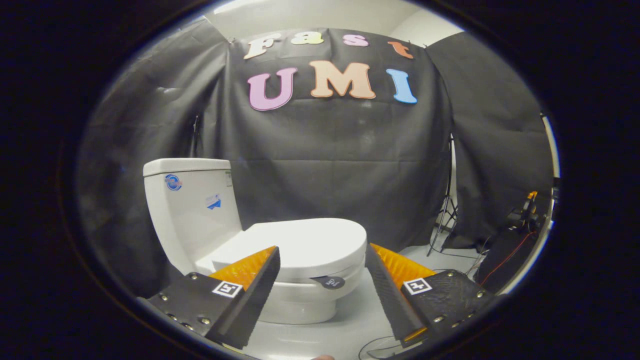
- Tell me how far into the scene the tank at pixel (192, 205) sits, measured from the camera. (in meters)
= 0.363
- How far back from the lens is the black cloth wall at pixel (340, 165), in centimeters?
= 78.7
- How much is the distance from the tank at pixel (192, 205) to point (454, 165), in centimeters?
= 146.4
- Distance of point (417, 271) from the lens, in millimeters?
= 83
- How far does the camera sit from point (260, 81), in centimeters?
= 74.9
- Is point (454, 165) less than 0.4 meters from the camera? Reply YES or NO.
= NO
